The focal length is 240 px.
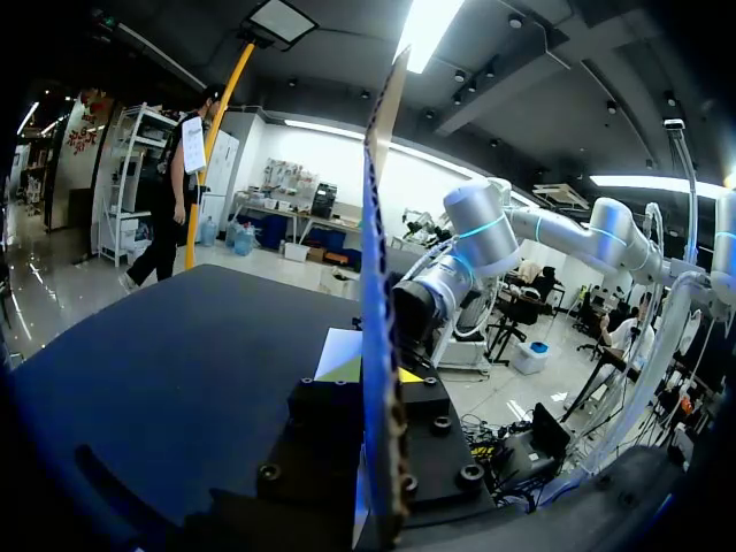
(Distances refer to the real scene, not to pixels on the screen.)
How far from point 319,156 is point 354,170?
786mm

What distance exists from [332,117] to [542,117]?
3627 mm

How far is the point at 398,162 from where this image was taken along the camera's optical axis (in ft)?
15.036

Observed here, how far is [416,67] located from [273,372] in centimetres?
238.3

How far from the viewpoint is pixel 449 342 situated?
1.668m

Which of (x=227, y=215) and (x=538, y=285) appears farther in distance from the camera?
(x=227, y=215)

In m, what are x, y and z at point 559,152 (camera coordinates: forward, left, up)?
(3.070, -3.497, 2.171)

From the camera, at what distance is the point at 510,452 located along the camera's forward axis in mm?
700

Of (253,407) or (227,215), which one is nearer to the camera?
(253,407)

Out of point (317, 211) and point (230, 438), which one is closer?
point (230, 438)

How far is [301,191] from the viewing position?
4536 mm

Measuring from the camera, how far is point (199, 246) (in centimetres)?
316.9

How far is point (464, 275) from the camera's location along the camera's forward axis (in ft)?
1.400

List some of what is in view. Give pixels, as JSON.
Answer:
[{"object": "panel", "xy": [378, 230]}]

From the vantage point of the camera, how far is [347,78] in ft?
10.475

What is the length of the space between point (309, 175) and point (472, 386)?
4.479 meters

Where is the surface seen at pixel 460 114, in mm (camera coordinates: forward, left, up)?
(2971, -1378, 2371)

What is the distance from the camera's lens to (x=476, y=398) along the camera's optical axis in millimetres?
1492
